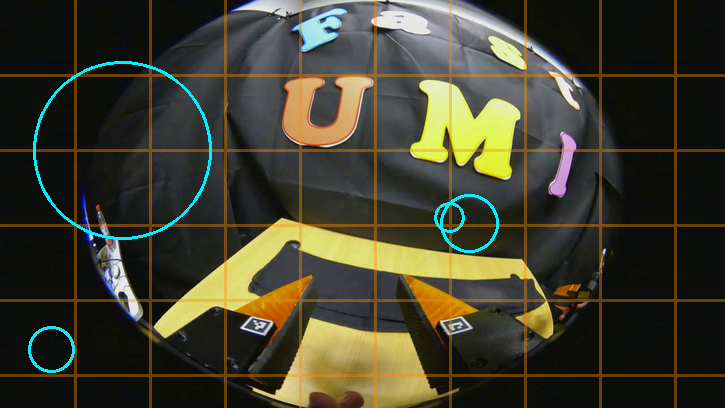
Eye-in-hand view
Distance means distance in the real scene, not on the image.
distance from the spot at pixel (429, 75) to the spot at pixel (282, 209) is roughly 71.8 cm
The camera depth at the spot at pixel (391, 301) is 37.0 cm.
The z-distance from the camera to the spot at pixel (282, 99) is 44.8 cm.
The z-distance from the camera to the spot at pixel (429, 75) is 35.6 cm.
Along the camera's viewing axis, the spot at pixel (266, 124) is 48.5 cm out.
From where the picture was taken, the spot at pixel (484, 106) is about 35.7 cm away.
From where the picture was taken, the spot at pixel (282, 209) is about 64.7 cm away.
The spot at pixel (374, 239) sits 62.4 cm from the camera.
